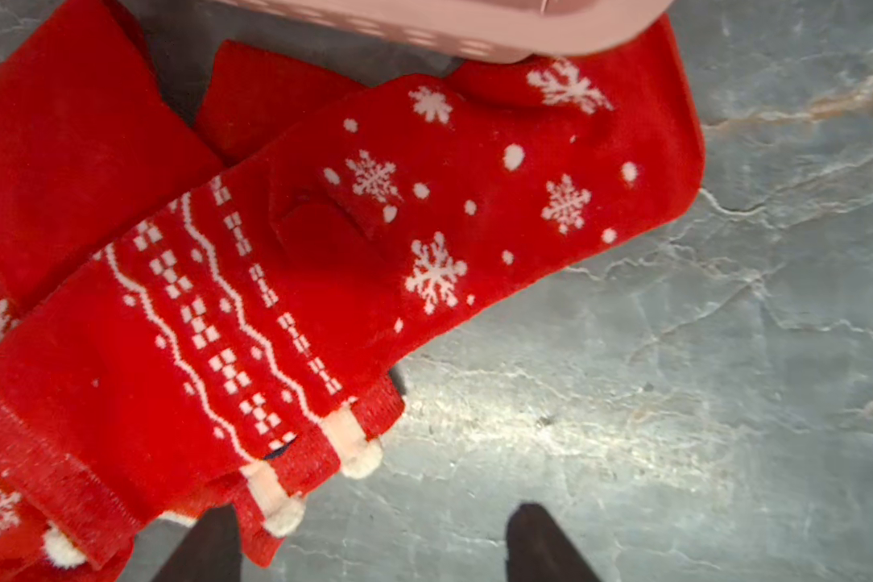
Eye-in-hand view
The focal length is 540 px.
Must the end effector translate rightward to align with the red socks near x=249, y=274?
no
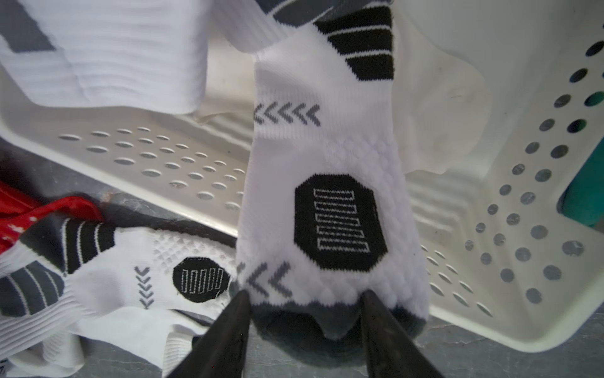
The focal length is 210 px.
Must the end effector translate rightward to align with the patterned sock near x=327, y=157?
yes
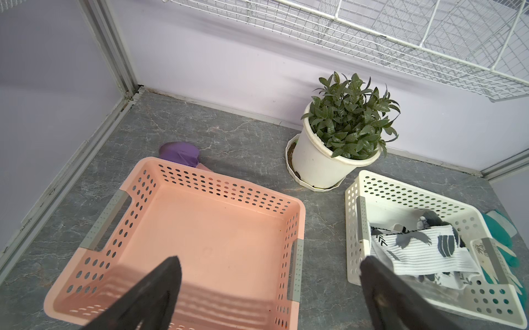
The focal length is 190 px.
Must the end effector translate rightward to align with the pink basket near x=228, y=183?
no
